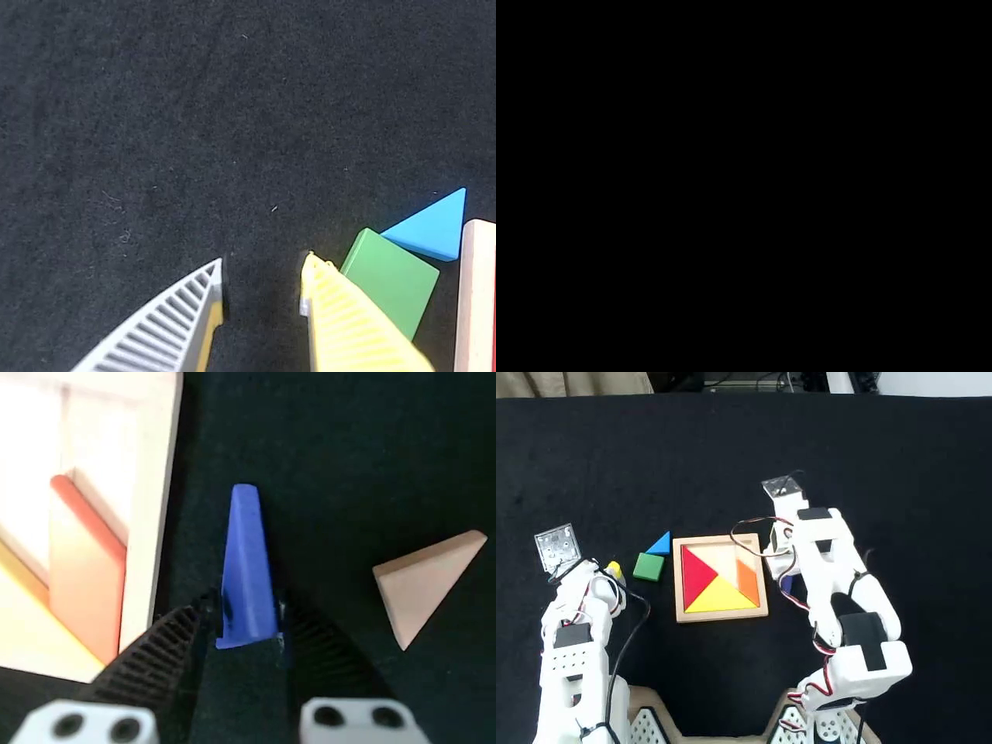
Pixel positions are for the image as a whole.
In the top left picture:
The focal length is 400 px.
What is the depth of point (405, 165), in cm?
18.8
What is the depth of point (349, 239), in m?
0.173
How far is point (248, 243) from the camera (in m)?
0.167
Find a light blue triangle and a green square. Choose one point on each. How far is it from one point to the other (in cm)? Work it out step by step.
Light blue triangle: pixel (429, 230), depth: about 17.2 cm
Green square: pixel (391, 280), depth: about 15.8 cm
Difference across the image: about 2.9 cm
Depth difference = 17.2 - 15.8 = 1.4 cm
Straight-line distance = sqrt(difference across the image^2 + depth difference^2) = sqrt(2.9^2 + 1.4^2) = 3.2 cm
